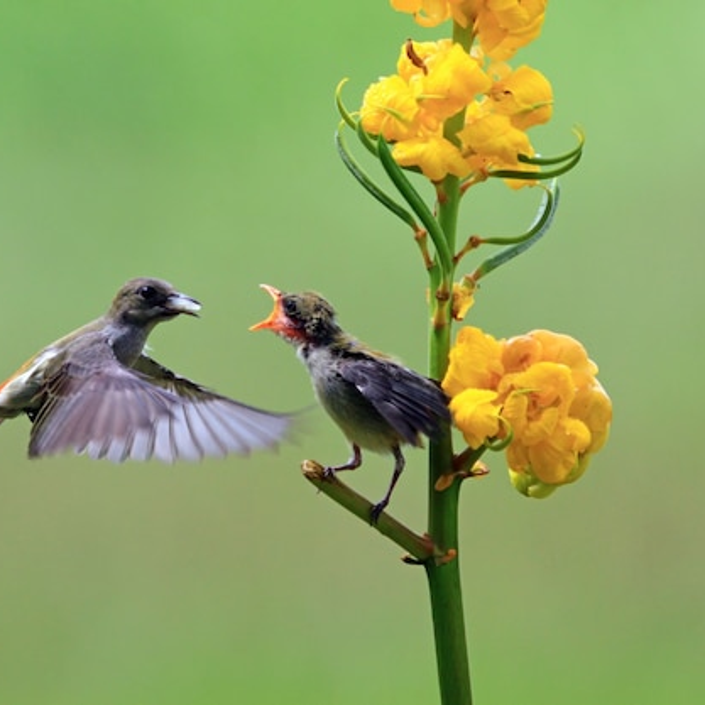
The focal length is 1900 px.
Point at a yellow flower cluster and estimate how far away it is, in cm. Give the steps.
Pixel: (530, 404)
Endpoints: (457, 337), (589, 459)
Apparent span = sqrt((589 - 457)^2 + (459 - 337)^2) = 180 px
True span ≈ 5.2 cm
Distance = focal length * true span / apparent span = 1900 * 5.2 / 180 = 54.9 cm
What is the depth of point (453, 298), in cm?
55.9
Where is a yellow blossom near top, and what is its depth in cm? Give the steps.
Pixel: (448, 97)
Endpoints: (364, 100), (548, 119)
Apparent span = sqrt((548 - 364)^2 + (119 - 100)^2) = 185 px
True span ≈ 5.3 cm
Distance = focal length * true span / apparent span = 1900 * 5.3 / 185 = 54.4 cm
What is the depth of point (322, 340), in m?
0.601
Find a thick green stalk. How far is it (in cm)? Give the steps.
Pixel: (437, 472)
Endpoints: (447, 700), (457, 26)
Apparent span = sqrt((457 - 447)^2 + (700 - 26)^2) = 674 px
True span ≈ 19.7 cm
Distance = focal length * true span / apparent span = 1900 * 19.7 / 674 = 55.5 cm
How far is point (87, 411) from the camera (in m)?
0.640
